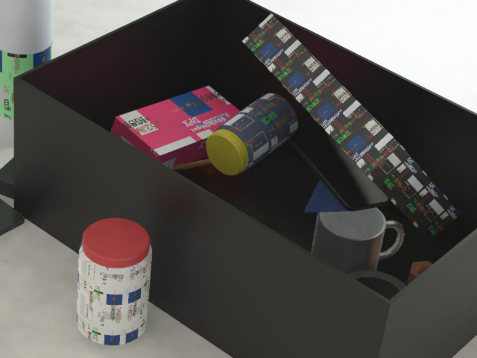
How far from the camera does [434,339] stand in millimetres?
1606

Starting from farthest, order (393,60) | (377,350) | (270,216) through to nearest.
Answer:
1. (393,60)
2. (270,216)
3. (377,350)

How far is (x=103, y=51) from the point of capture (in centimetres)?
182.9

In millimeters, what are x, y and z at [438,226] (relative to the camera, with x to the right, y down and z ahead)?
(248, 59, 1639)

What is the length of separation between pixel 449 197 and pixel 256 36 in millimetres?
376

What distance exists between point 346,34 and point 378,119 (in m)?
0.495

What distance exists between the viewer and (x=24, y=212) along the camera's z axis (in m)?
1.828

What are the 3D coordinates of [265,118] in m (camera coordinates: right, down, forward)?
(0.035, -0.078, 1.699)

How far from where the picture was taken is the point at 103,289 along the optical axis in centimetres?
158.8

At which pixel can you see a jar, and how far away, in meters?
(113, 281), 1.580 meters

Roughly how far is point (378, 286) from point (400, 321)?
0.838ft

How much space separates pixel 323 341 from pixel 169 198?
25.6 cm

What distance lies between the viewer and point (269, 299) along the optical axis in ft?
5.121

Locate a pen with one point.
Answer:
(191,165)

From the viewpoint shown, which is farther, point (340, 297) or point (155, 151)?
point (155, 151)

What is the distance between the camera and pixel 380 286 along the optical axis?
5.689ft

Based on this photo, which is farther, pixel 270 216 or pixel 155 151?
pixel 270 216

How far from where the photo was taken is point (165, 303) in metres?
1.701

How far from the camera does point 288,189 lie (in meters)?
1.943
